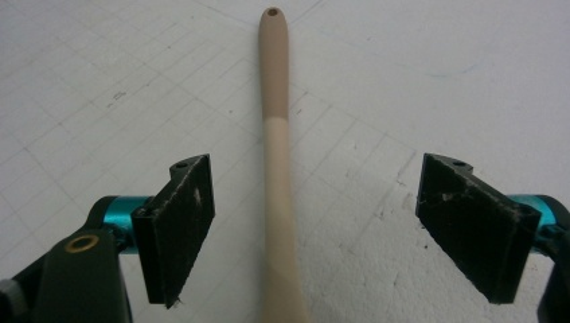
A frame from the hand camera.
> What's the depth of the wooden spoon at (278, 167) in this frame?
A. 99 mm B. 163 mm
B. 163 mm
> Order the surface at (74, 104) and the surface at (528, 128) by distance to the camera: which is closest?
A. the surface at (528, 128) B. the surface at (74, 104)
A. the surface at (528, 128)
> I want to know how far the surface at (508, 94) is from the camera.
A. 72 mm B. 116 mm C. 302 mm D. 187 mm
D. 187 mm
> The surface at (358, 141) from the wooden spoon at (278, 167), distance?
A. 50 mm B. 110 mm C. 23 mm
A. 50 mm
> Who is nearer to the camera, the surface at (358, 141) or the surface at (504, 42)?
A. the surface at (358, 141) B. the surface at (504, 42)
A. the surface at (358, 141)
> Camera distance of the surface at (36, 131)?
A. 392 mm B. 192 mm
B. 192 mm
